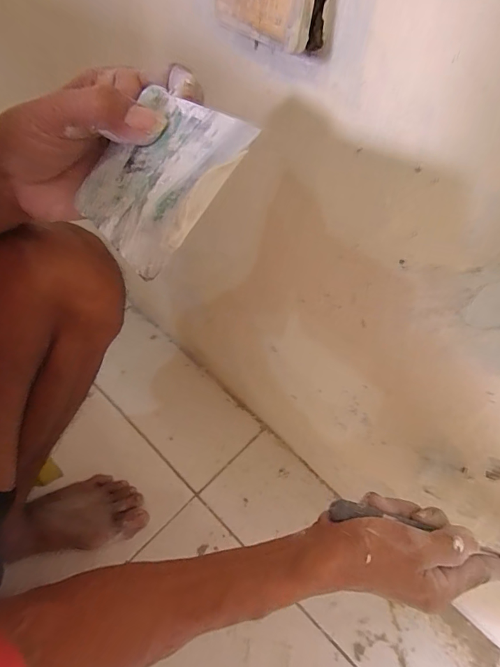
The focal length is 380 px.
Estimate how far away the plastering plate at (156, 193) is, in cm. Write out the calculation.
Edges: (240, 119), (137, 274)
Physical size ~ 9.1 cm
Size in the image = sqrt((240 - 137)**2 + (274 - 119)**2) = 186 px
Depth = focal length * physical size / size in the image = 380 * 9.1 / 186 = 18.6 cm
